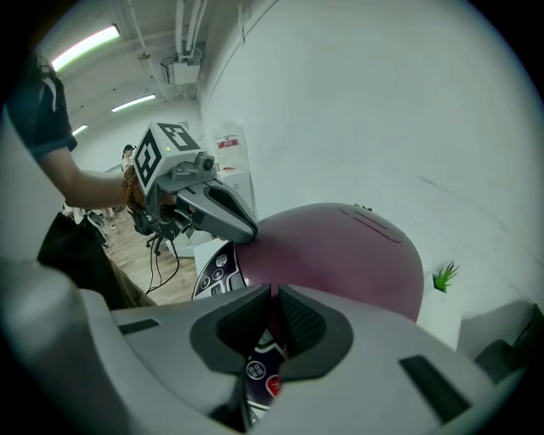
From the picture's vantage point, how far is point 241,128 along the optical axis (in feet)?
3.406

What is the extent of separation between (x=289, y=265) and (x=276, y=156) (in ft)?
2.597

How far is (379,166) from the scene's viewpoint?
0.329 meters

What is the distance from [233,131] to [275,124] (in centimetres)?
56.9

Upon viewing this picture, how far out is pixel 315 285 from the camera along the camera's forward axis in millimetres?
110

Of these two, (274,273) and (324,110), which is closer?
(274,273)

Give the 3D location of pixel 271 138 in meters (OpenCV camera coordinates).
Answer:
(-0.020, -0.533, 0.756)

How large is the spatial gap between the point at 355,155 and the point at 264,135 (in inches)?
26.02

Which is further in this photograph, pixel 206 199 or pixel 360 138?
pixel 360 138

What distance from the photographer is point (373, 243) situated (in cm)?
13.3

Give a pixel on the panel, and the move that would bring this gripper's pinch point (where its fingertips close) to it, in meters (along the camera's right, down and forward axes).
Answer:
(213, 274), offset (-0.069, 0.015, 0.037)

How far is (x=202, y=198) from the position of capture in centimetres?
14.6

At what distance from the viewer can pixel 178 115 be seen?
110.16 inches

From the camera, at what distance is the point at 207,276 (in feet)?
0.480

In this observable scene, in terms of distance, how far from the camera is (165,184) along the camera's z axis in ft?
0.386

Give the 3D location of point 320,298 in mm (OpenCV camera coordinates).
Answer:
(31, 52, 74)

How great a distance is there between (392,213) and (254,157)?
1042mm

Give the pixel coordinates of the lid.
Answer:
(348, 256)

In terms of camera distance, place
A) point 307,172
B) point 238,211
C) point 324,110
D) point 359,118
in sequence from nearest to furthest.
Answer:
point 238,211 → point 359,118 → point 324,110 → point 307,172
